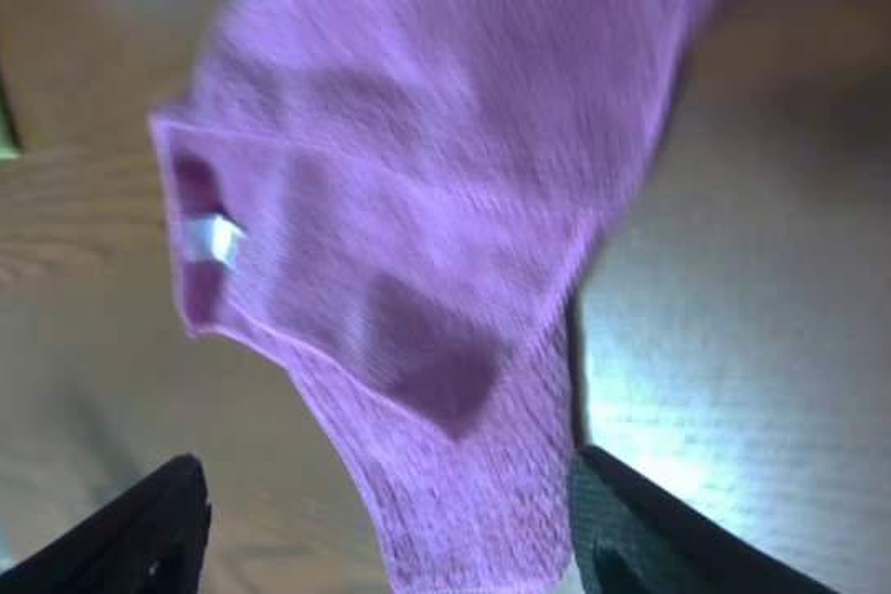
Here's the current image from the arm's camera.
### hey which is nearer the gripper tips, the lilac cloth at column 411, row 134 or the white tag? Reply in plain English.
The lilac cloth is nearest.

